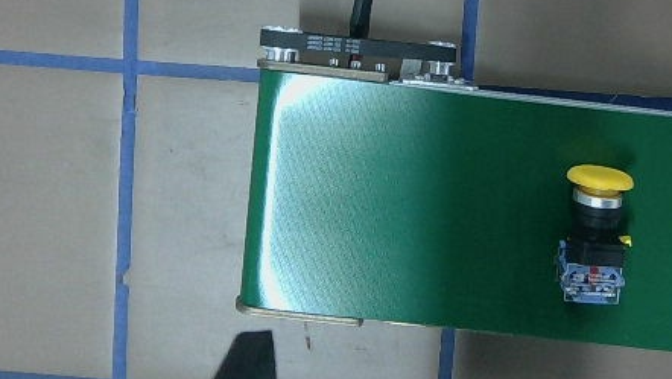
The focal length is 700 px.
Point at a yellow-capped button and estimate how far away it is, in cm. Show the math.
Position in the image: (596, 178)
Edge pixels: (567, 175), (633, 186)
Size in the image = √((633 - 567)² + (186 - 175)²) = 67 px
Real size ≈ 4.0 cm
Depth = focal length × real size / size in the image = 700 × 4.0 / 67 = 41.8 cm
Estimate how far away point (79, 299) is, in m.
0.52
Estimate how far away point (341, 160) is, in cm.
43.2
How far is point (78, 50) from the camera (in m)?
0.50
